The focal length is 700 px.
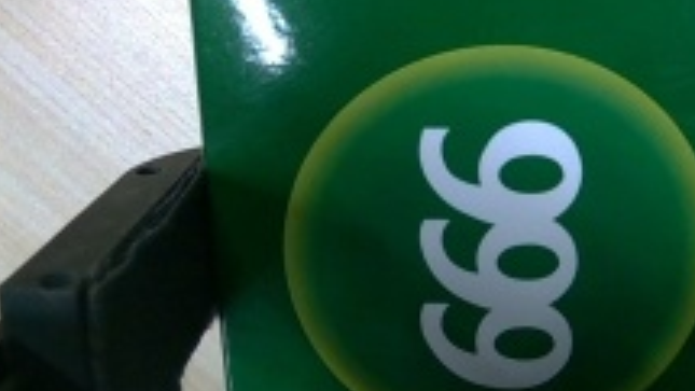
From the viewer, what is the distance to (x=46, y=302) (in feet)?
0.22

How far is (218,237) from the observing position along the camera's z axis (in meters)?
0.09

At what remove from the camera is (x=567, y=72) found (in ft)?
0.25

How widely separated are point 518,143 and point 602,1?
0.73 inches

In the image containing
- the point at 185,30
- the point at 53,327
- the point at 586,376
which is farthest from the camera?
the point at 185,30

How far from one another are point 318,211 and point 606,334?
0.04 metres

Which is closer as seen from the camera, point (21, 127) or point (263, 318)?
point (263, 318)

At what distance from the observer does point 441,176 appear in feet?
0.27

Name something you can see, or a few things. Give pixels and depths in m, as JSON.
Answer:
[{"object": "green box", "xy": [505, 79], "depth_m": 0.078}]

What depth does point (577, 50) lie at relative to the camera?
0.249ft

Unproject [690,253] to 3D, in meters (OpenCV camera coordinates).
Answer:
(0.041, 0.007, 0.081)

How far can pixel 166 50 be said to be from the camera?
16.3 centimetres

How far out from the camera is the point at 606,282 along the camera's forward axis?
84 mm

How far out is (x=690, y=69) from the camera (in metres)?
0.07

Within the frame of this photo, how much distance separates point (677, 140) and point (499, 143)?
0.02m

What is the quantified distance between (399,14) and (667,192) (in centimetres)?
3.8

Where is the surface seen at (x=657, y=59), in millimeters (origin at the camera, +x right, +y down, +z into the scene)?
(35, -15, 75)

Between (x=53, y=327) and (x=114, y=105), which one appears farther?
(x=114, y=105)
